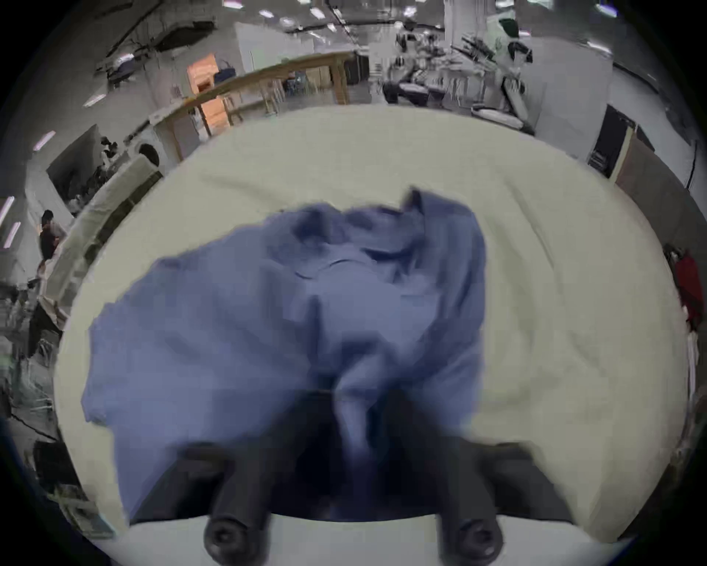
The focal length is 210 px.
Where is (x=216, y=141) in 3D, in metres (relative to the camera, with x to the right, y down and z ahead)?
(-0.468, -0.486, 0.504)

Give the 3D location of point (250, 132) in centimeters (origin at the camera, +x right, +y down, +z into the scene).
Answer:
(-30.3, -44.2, 45.9)

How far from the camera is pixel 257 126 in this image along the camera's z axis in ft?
1.65

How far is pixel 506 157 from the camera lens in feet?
0.89

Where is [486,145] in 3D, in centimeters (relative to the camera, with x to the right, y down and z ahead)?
(26.5, -27.5, 30.2)

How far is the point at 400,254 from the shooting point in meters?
0.17

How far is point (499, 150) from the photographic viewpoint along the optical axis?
0.30 meters

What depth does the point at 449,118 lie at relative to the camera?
0.43 metres

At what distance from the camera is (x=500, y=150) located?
295mm

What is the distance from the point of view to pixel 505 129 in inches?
17.58

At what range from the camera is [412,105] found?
2.31 metres

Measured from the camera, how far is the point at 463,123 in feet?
1.32
